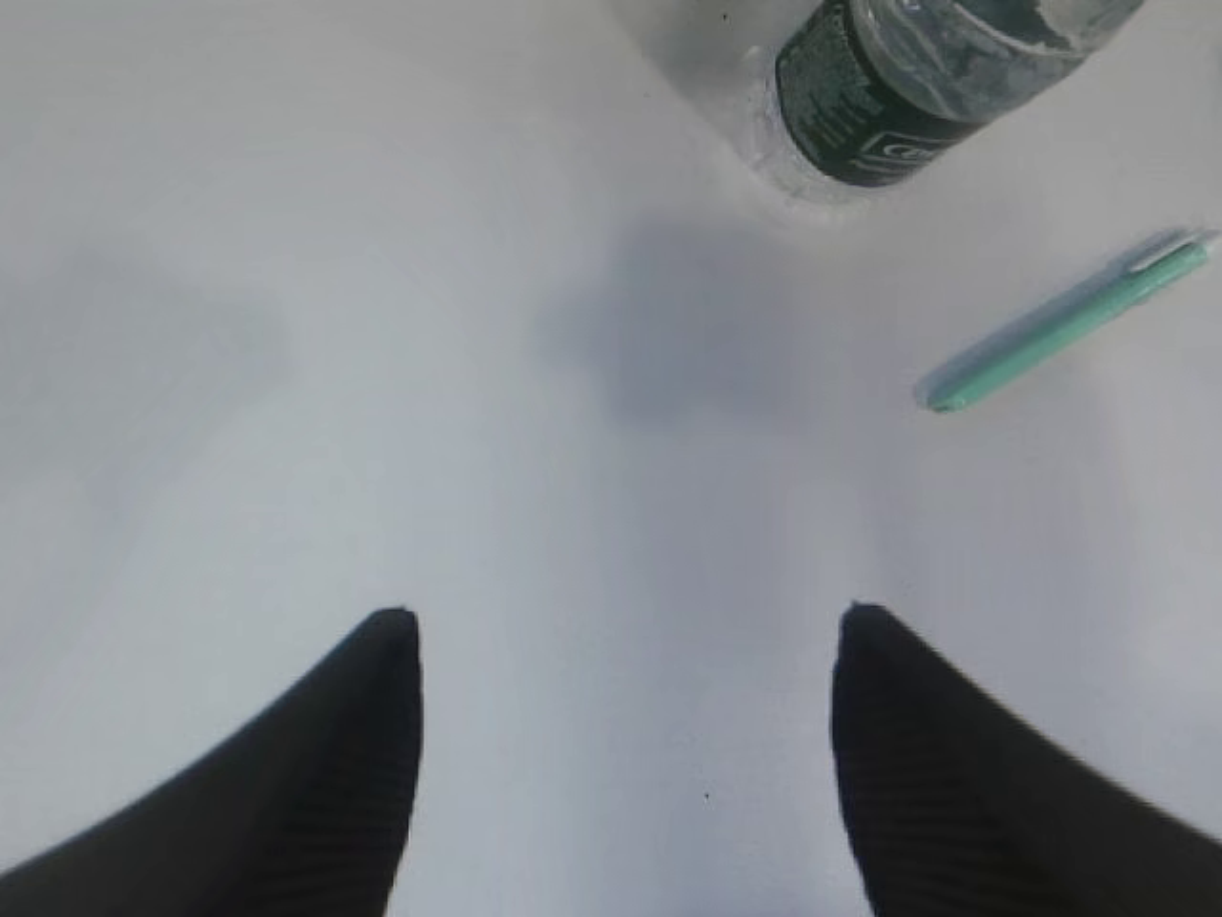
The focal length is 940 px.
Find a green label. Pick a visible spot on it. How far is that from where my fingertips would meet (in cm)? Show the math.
Where the fingertips would meet: at (629, 674), depth ≈ 12.0 cm
Green label: at (850, 123), depth ≈ 26.6 cm
Forward = object depth - fingertip depth = 26.6 - 12.0 = 14.6 cm
Right of the fingertips ≈ 6.5 cm
Down from the fingertips ≈ -11.7 cm
Straight-line distance = sqrt(forward^2 + right^2 + down^2) = sqrt(14.6^2 + 6.5^2 + (-11.7)^2) = 19.8 cm
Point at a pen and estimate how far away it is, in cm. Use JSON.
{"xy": [1177, 258], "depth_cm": 34.0}
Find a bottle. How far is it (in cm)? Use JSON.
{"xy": [884, 81], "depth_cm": 24.5}
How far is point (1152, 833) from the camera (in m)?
0.07
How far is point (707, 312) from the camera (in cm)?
31.5
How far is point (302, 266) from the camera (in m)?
0.29
